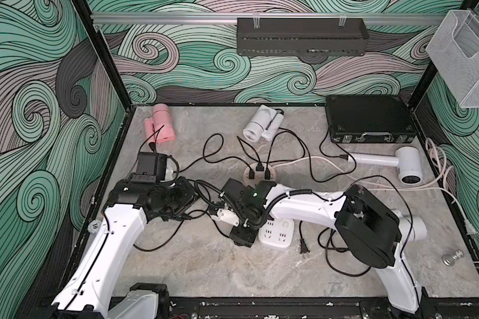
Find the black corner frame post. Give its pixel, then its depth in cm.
(422, 92), 119.2 cm
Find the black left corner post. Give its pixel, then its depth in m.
(99, 39), 1.015 m
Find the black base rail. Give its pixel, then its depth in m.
(336, 317), 0.759 m
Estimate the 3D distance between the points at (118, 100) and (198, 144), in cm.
39.5
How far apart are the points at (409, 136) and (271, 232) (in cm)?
61.1
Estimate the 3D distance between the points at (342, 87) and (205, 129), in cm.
57.8
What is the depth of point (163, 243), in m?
0.88
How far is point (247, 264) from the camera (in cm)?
83.4
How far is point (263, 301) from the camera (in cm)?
78.0
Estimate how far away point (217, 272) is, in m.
0.82
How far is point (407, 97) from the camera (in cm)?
125.1
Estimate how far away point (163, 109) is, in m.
1.14
